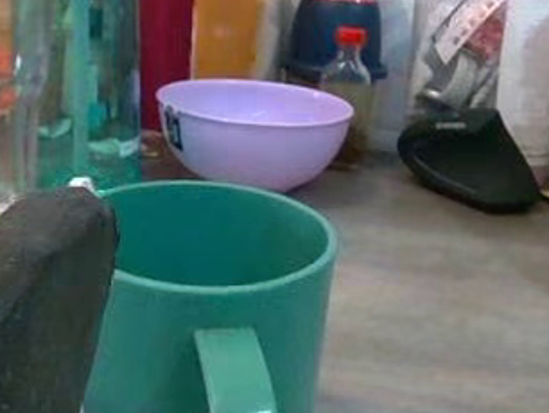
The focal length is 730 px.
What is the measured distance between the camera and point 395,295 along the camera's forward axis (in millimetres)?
399

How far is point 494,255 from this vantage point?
460 mm

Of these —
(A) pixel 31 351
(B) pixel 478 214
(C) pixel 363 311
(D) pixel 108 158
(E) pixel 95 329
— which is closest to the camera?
(A) pixel 31 351

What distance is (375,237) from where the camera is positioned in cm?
47.0

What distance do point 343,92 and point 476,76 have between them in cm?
10.5

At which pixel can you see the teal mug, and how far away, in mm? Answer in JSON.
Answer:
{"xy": [209, 381], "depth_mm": 167}

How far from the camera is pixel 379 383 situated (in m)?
0.318

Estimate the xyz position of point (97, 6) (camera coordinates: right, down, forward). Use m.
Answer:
(-0.101, -0.115, 0.419)

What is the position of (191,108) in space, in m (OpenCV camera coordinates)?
(-0.063, -0.075, 0.557)

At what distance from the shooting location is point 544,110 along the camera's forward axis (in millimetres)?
559

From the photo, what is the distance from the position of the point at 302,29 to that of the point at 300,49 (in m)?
0.016

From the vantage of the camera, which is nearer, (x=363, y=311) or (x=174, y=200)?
(x=174, y=200)

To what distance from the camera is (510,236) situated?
1.614 ft

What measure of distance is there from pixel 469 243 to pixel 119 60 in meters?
0.250

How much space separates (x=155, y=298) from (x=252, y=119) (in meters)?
0.408

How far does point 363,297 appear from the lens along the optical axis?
0.394 meters

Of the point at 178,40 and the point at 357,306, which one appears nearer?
the point at 357,306

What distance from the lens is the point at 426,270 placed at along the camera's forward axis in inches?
16.99
